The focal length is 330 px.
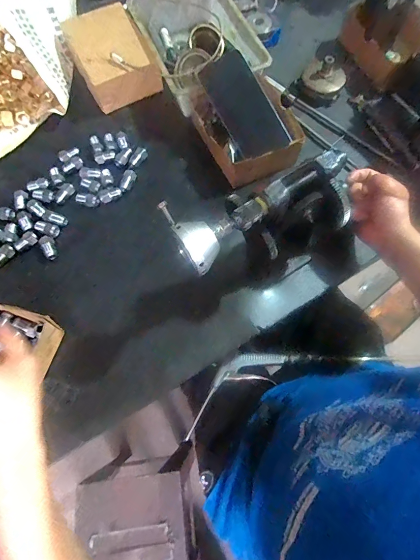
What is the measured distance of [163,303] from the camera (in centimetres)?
46.8

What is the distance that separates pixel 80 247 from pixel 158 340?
0.181 meters

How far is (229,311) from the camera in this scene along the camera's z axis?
17.95 inches

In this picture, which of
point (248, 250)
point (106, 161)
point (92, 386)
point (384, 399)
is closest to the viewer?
point (384, 399)

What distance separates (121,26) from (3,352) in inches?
22.76

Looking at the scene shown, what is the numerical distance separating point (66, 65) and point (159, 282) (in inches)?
18.10

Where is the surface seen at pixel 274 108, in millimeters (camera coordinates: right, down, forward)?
(97, -259, 496)

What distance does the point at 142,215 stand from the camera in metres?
0.496

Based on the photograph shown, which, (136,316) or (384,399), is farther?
(136,316)

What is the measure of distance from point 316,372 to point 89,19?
28.57 inches

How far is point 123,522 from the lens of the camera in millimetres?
555

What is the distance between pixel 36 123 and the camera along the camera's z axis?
57.6 centimetres

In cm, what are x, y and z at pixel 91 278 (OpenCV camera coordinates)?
(-17.2, -0.2, 47.5)

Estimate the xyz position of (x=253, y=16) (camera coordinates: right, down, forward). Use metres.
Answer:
(0.087, -0.522, 0.651)

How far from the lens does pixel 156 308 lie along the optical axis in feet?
1.532

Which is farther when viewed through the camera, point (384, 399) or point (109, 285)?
point (109, 285)

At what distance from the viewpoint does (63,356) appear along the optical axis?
17.12 inches

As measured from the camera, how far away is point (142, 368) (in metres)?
0.441

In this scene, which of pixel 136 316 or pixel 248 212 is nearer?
pixel 248 212

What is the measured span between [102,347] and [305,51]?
66.6 cm

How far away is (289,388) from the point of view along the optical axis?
1.611 ft

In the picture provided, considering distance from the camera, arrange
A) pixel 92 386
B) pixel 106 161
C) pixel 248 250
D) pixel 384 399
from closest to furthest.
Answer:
pixel 384 399, pixel 92 386, pixel 248 250, pixel 106 161

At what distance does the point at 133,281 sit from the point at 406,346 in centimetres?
90.6
